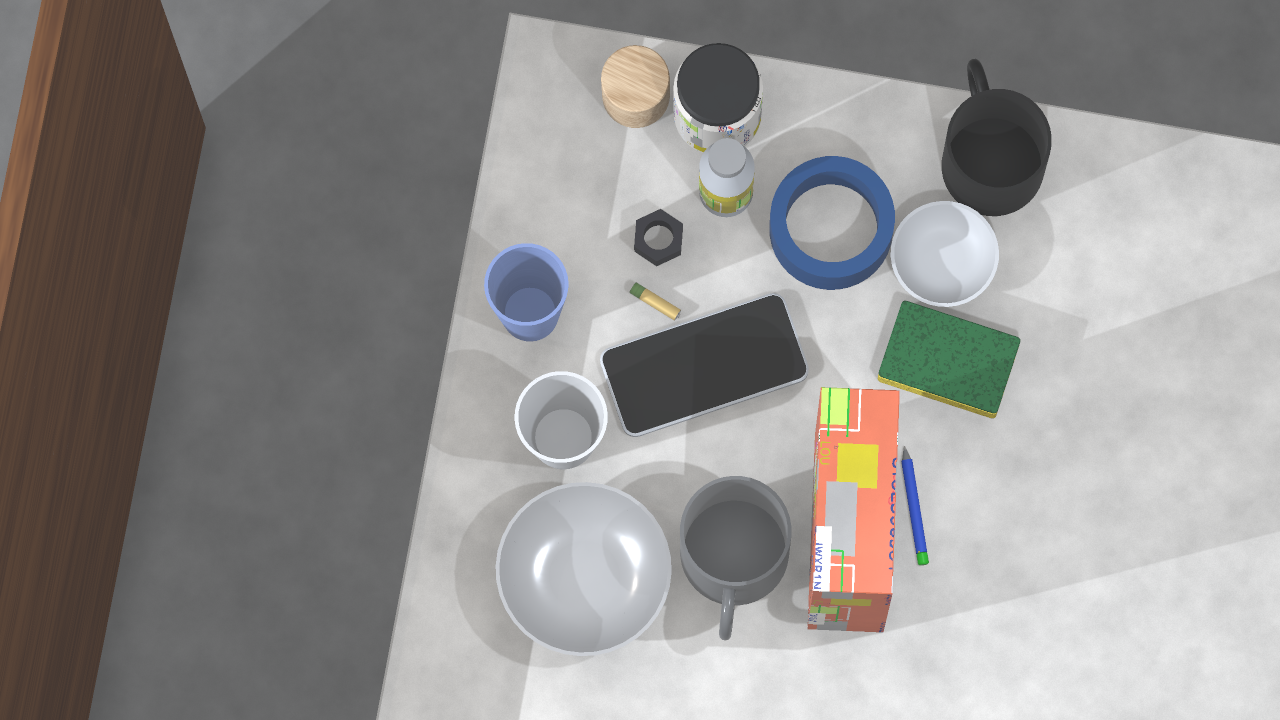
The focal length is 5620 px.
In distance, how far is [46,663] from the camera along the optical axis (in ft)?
16.021

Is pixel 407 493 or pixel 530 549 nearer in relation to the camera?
pixel 530 549

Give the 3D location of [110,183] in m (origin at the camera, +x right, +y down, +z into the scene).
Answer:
(-0.449, -0.150, 4.766)

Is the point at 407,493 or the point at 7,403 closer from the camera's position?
the point at 7,403

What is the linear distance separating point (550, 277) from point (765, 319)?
18.3 cm

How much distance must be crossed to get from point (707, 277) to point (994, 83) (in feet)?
2.633

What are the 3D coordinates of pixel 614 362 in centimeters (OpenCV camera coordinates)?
(-2.1, 0.2, 459.4)

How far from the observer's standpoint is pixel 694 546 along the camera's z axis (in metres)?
4.568

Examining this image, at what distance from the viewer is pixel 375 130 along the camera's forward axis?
5338 millimetres

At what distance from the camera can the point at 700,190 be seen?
15.083 feet

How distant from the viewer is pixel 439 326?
5.300 meters

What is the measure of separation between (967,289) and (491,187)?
0.401 m

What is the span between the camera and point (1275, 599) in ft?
14.961

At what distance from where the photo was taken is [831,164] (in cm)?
458.4

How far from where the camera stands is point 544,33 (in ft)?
15.280

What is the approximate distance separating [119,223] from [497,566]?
0.552 metres
